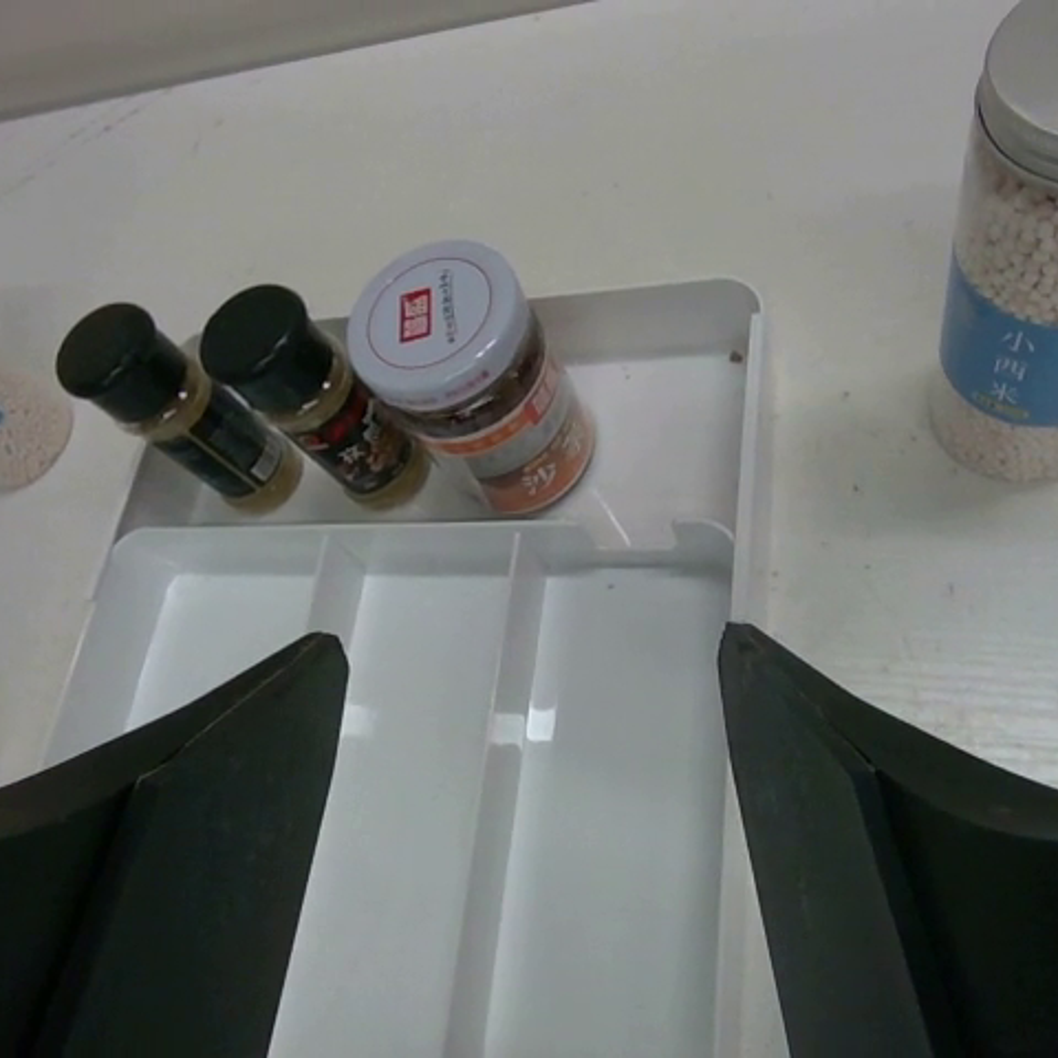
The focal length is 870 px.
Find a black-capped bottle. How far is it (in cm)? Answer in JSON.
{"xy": [117, 362], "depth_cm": 30.7}
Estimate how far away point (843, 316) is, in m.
0.349
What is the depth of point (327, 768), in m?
0.139
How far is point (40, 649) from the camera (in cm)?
40.6
